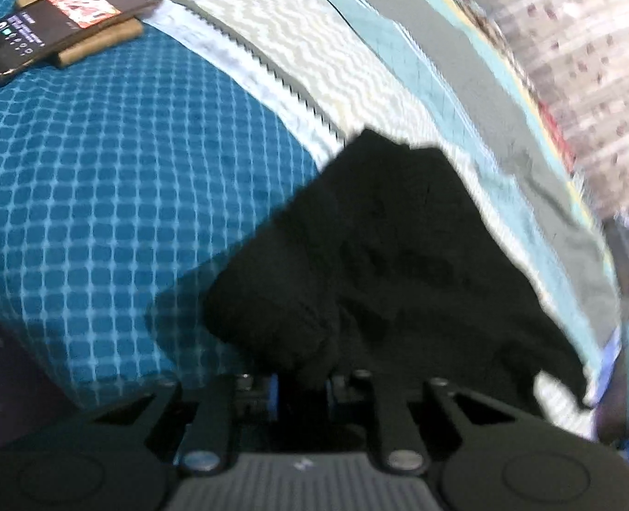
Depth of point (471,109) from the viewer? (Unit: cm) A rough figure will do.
Somewhere near 55cm.
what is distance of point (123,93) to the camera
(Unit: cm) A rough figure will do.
Maybe 20cm.
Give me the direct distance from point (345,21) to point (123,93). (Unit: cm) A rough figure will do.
My estimate is 41cm.
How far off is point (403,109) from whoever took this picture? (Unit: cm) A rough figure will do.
About 45cm from the camera.
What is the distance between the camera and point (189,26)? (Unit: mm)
Its depth is about 258mm.
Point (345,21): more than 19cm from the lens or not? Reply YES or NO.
YES.
